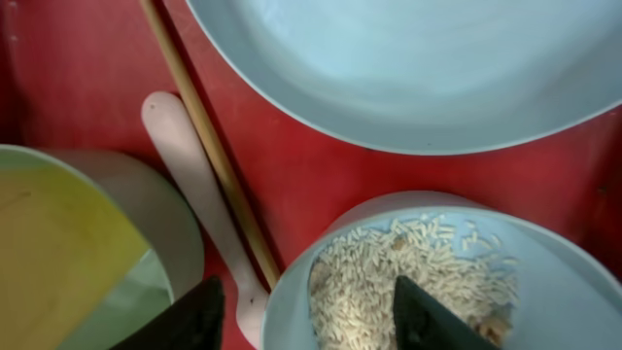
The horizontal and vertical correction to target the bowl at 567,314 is 4 inches right and 1 inch down.
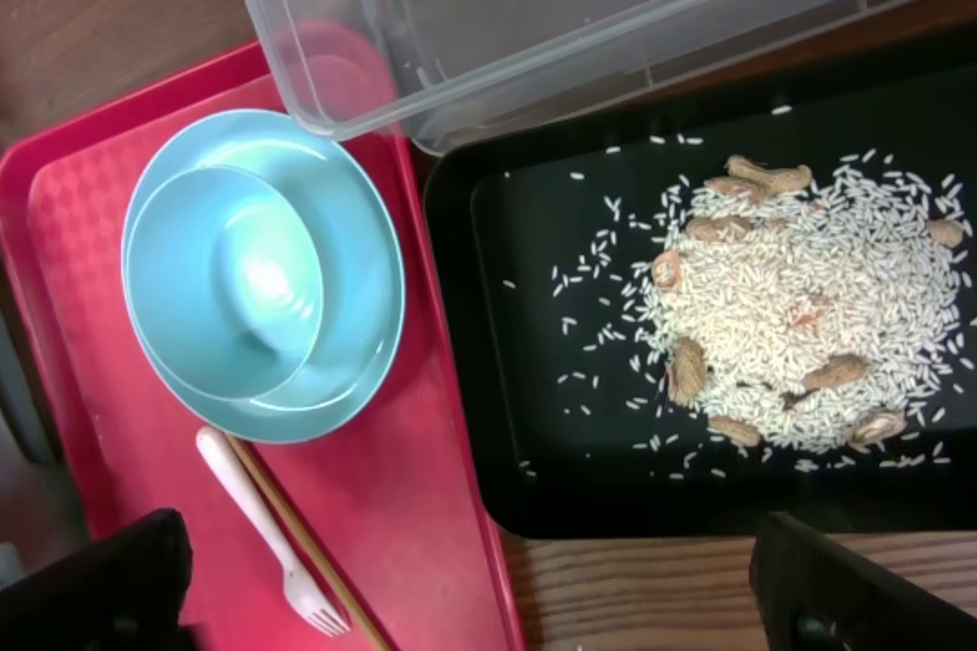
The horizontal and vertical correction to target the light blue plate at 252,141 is 5 inches left and 1 inch up.
